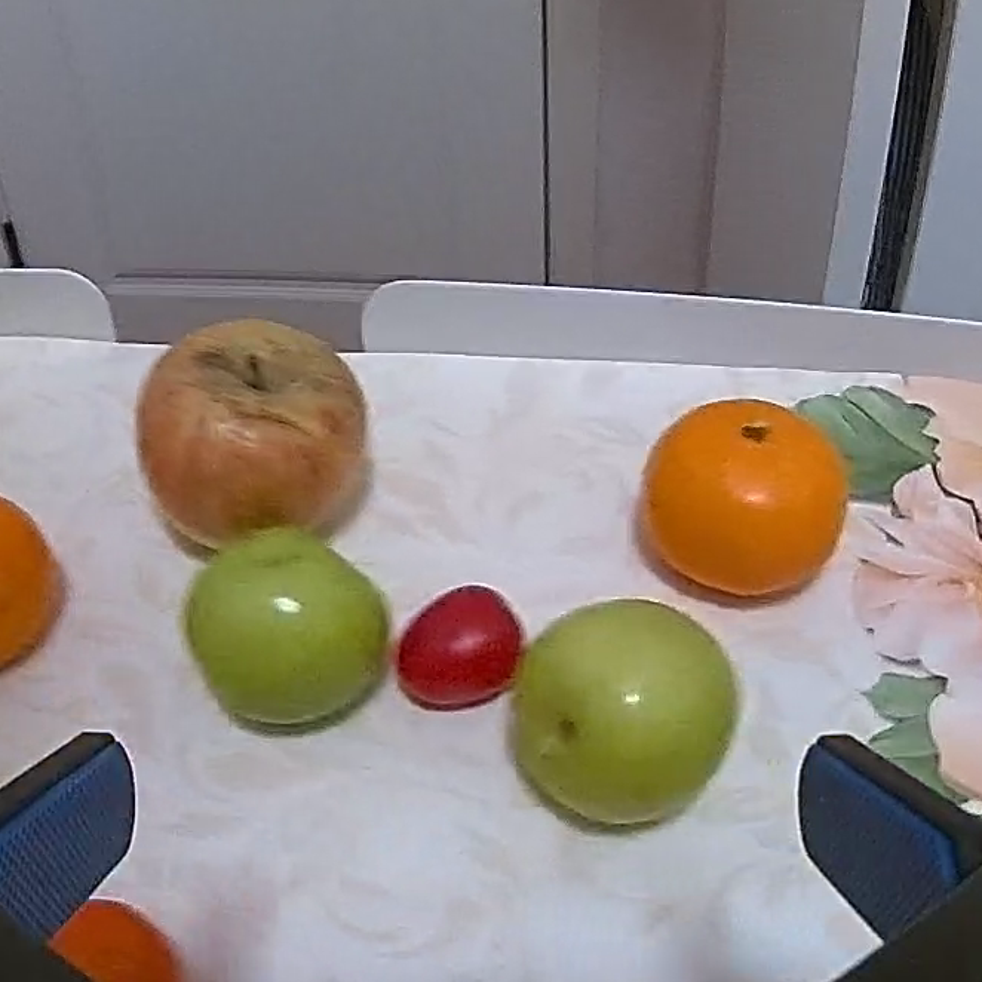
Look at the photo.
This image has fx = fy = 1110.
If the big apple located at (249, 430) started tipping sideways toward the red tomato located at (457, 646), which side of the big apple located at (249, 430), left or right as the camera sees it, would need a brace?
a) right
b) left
a)
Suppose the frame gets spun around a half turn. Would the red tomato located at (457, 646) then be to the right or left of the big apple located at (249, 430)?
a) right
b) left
b)
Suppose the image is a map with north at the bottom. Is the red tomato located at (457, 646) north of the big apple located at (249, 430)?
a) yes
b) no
a)
